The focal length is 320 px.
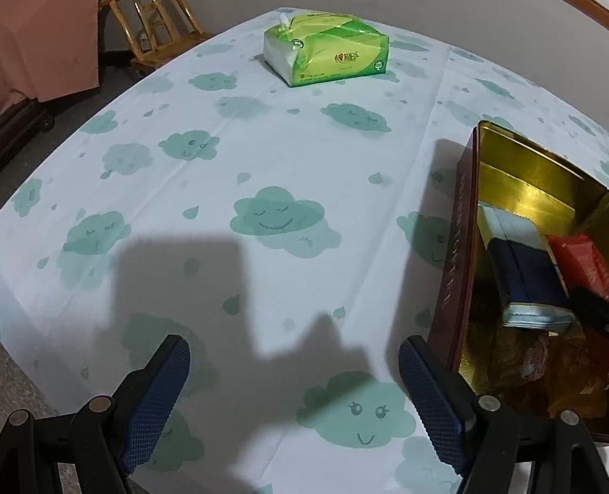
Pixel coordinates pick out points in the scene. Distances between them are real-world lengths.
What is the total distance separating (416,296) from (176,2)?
1.74 metres

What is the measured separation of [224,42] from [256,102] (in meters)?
0.22

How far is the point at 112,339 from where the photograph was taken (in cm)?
17.1

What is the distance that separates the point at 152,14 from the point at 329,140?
1.54 metres

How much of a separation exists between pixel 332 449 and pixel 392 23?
1295 millimetres

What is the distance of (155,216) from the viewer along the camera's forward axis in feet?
0.74

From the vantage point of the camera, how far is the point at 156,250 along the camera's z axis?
0.682 feet

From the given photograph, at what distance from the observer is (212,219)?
223 millimetres

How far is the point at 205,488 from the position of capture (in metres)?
0.13

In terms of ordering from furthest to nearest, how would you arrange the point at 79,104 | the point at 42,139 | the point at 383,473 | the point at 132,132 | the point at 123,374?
1. the point at 79,104
2. the point at 42,139
3. the point at 132,132
4. the point at 123,374
5. the point at 383,473

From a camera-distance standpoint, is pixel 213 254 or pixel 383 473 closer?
pixel 383 473

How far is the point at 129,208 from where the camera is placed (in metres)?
0.23

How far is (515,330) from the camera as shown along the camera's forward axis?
15.5 centimetres

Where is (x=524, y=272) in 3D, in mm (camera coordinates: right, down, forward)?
(132, 14, 155)

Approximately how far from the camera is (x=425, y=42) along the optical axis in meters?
0.44

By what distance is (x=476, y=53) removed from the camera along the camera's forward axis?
0.88 meters

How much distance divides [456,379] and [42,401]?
24.3 cm

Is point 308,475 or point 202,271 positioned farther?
point 202,271

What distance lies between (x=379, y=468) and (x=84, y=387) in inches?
7.30

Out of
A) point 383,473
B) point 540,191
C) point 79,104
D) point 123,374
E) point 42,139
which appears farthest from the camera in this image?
point 79,104

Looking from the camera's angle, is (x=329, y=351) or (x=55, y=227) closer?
(x=329, y=351)

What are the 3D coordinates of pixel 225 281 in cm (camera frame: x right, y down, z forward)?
(-5.0, 2.2, 19.7)

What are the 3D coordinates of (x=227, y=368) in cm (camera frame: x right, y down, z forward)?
(-4.3, 6.9, 16.7)
